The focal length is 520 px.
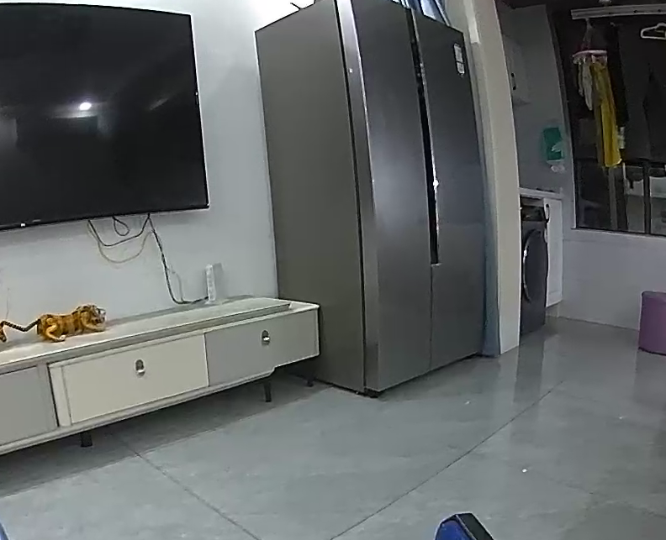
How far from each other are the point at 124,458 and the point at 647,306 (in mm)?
3120

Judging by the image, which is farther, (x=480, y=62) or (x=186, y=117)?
(x=480, y=62)

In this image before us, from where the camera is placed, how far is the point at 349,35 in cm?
199.6

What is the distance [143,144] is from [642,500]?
2134 mm

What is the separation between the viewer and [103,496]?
1293 millimetres

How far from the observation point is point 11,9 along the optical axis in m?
1.475

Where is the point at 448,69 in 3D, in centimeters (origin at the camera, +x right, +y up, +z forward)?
(61.9, 102.6, 245.4)

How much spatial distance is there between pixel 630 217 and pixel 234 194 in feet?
9.931

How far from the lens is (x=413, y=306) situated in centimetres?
227.0

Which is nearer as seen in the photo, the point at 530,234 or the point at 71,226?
the point at 71,226

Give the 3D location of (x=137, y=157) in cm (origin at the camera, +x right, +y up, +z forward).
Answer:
(-73.2, 46.0, 188.1)

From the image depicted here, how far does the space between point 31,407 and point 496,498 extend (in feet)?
4.761

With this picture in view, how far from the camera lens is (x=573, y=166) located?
12.441 feet

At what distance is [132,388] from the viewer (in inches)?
65.07

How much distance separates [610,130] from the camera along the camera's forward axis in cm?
317.9

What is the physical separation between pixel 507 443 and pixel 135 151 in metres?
1.751

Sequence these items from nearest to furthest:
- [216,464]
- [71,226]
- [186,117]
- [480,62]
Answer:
[216,464]
[71,226]
[186,117]
[480,62]

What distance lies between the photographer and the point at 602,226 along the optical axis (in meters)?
3.698

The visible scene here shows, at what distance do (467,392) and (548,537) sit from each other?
1.126m

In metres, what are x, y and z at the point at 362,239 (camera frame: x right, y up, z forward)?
(0.123, 0.124, 2.108)

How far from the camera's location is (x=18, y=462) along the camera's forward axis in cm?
145.5

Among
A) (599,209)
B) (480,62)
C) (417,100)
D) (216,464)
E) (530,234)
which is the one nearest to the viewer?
(216,464)

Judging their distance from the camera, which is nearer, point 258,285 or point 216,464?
point 216,464
